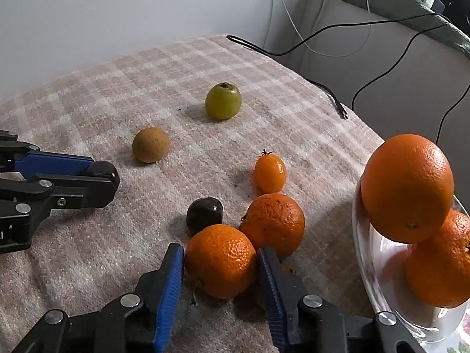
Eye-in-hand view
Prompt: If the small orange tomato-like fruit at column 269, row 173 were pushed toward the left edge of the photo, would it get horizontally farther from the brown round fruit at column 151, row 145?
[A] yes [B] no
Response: [B] no

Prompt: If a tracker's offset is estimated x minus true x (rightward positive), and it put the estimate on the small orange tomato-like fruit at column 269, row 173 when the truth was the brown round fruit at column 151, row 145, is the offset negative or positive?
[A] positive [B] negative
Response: [A] positive

